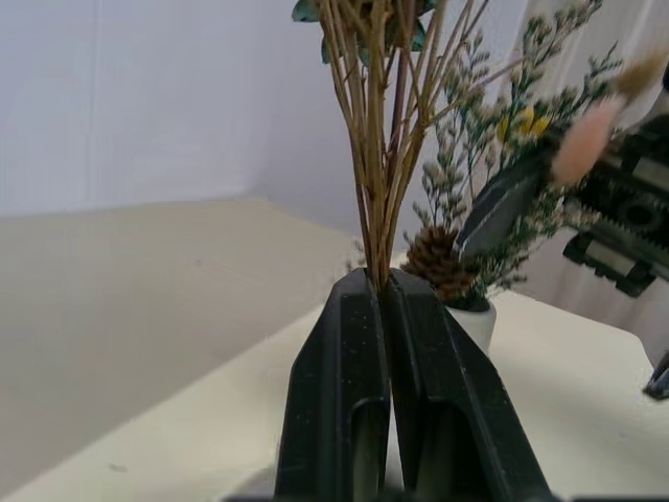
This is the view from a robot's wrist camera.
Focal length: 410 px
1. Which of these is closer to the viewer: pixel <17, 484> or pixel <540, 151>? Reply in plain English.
In the depth comparison of pixel <17, 484> and pixel <540, 151>, the closer one is pixel <540, 151>.
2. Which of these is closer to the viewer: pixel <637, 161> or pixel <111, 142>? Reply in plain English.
In the depth comparison of pixel <637, 161> and pixel <111, 142>, the closer one is pixel <637, 161>.
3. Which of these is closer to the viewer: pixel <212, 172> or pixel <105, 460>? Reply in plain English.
In the depth comparison of pixel <212, 172> and pixel <105, 460>, the closer one is pixel <105, 460>.
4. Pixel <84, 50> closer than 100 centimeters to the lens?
Yep.
